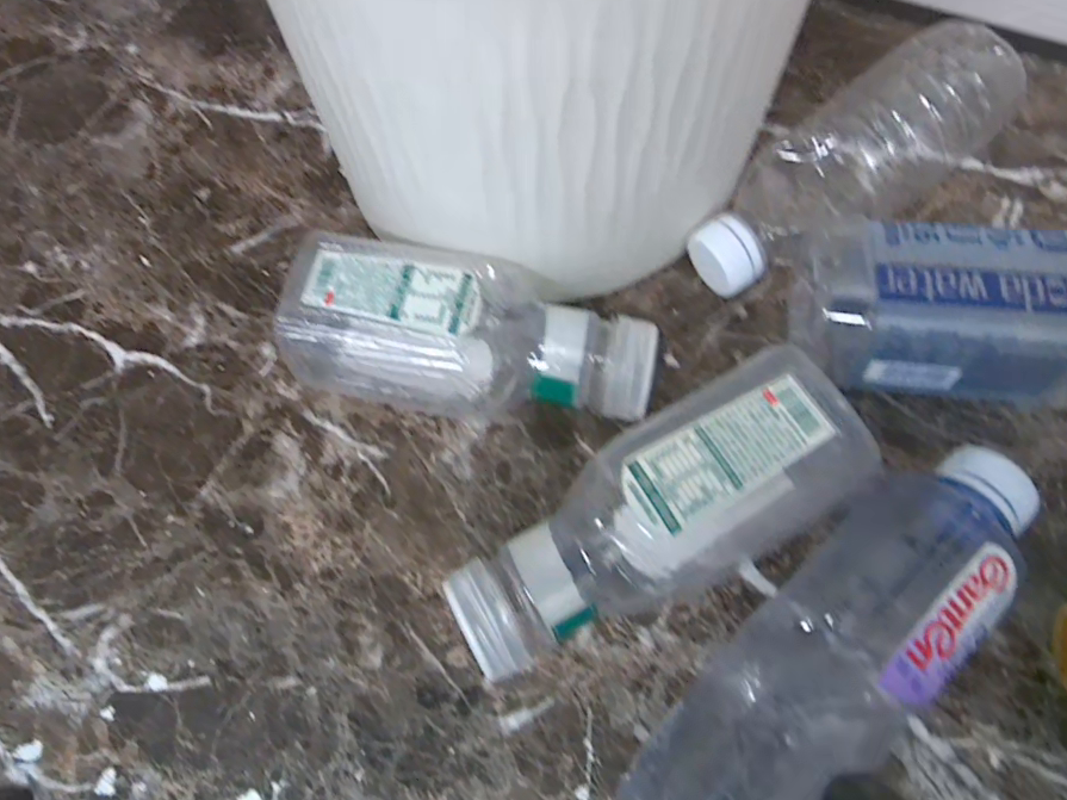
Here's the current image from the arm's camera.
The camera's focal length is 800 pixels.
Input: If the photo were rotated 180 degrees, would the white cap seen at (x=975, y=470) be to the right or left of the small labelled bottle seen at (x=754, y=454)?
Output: Left
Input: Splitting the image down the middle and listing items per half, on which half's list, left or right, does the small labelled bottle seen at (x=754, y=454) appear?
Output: Right
